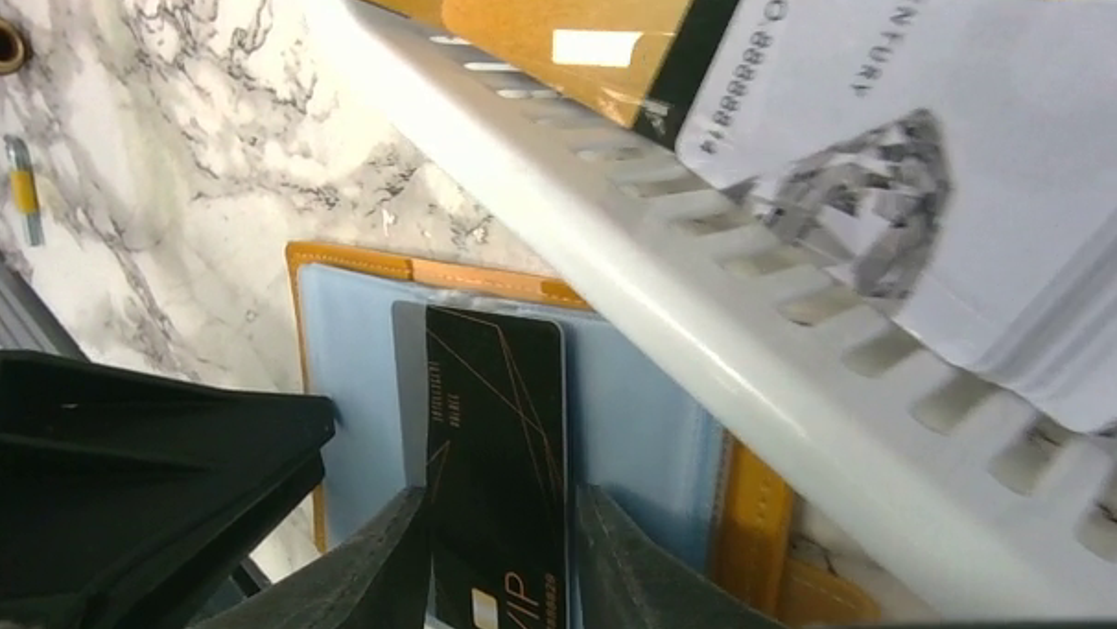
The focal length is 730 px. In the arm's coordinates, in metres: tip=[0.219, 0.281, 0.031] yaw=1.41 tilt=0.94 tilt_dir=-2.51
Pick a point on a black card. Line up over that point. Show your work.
Black card: at (496, 476)
Where the gripper would land: (533, 491)
Gap right in the picture ≈ -0.011 m
Gap up in the picture ≈ 0.000 m
Picture right, in the arm's axes = (cos(yaw), sin(yaw)) = (cos(1.41), sin(1.41)) = (0.160, 0.987)
Picture up, in the arm's axes = (-sin(yaw), cos(yaw)) = (-0.987, 0.160)
Move = gap right * picture right + gap up * picture up = -0.011 * (0.160, 0.987) + 0.000 * (-0.987, 0.160) = (-0.002, -0.011) m
Target = tip + move = (0.219, 0.281) + (-0.002, -0.011) = (0.217, 0.270) m
Distance to move = sqrt((-0.002)^2 + (-0.011)^2) = 0.011 m
Already lined up (within 0.02 m)? 0.011 < 0.02, so yes
